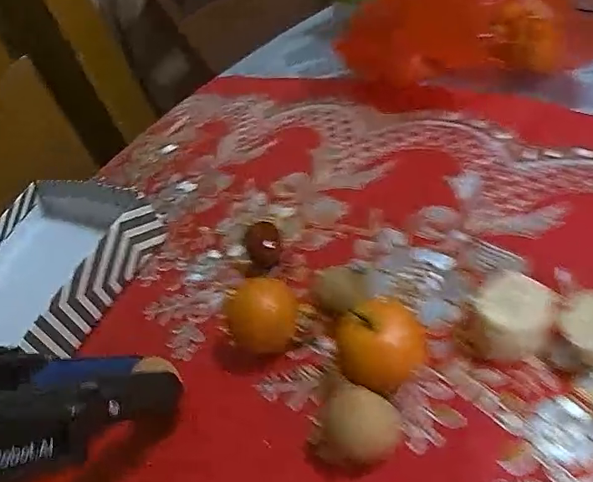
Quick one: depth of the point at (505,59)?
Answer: The depth is 33.4 centimeters.
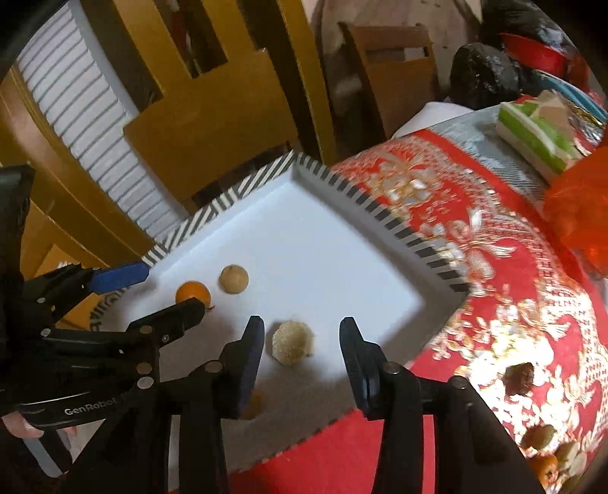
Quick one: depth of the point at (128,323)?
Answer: The depth is 22.3 centimeters.
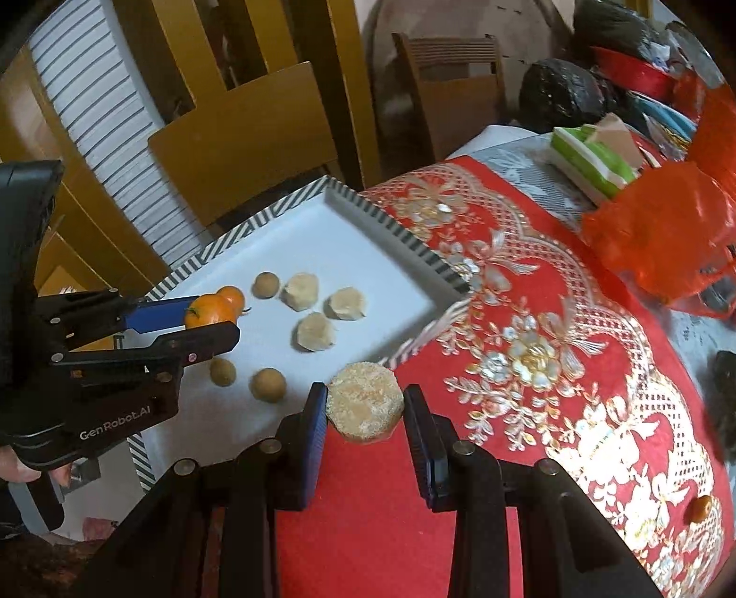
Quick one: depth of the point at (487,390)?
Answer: The depth is 20.8 centimeters.
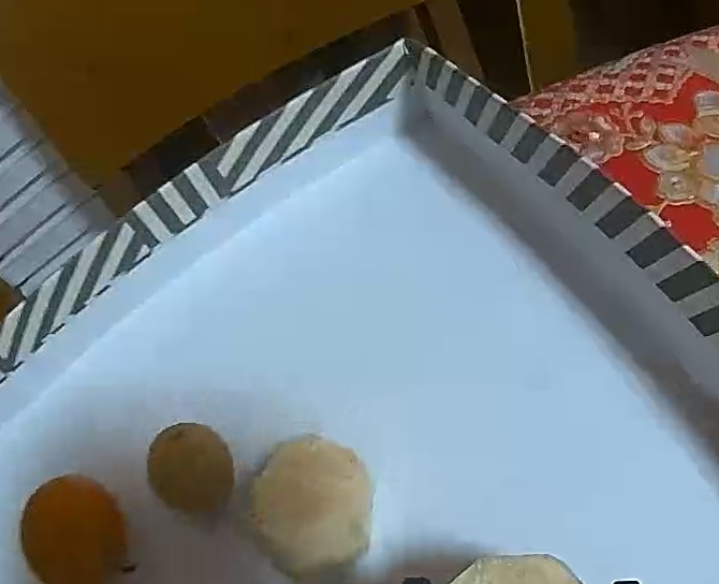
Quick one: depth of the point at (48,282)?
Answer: The depth is 21.0 centimeters.
